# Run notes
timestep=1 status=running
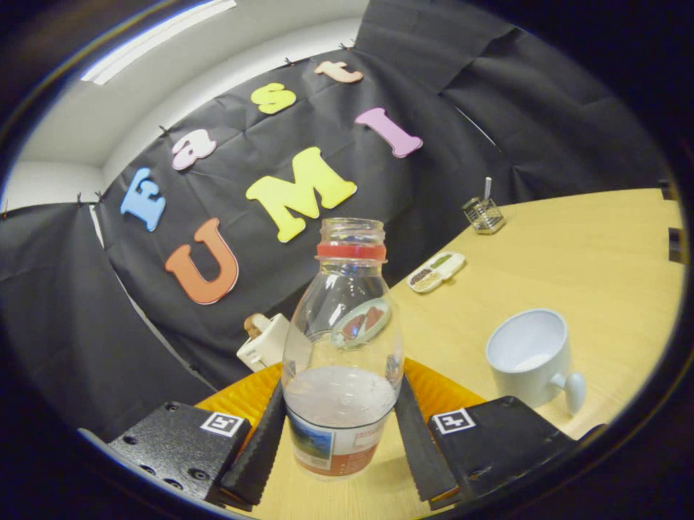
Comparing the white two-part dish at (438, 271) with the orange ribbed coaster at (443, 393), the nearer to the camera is the orange ribbed coaster.
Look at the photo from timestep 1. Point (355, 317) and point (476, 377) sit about 10 inches from each other.
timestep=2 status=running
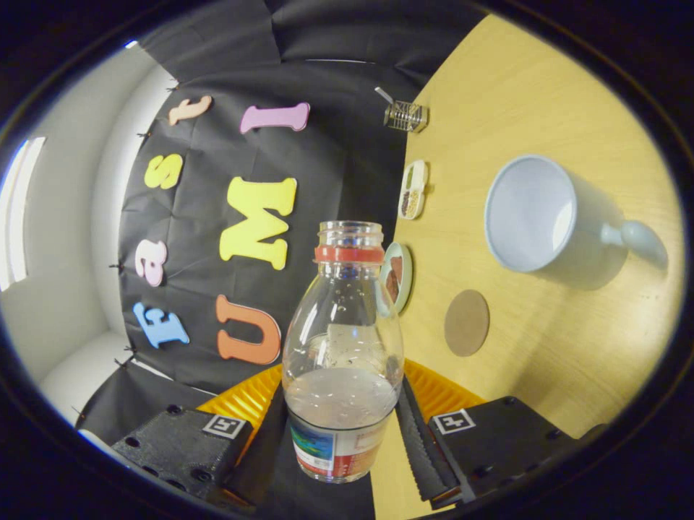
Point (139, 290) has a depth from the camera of 32 inches.
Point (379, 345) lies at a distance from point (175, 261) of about 40 inches.
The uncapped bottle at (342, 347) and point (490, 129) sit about 14 inches from each other.
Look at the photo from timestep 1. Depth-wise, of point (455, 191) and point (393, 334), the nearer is point (393, 334).
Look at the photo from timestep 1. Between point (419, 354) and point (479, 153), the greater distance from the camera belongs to point (479, 153).
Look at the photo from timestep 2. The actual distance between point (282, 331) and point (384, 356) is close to 31 inches.
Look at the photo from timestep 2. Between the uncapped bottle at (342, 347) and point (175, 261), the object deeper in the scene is point (175, 261).
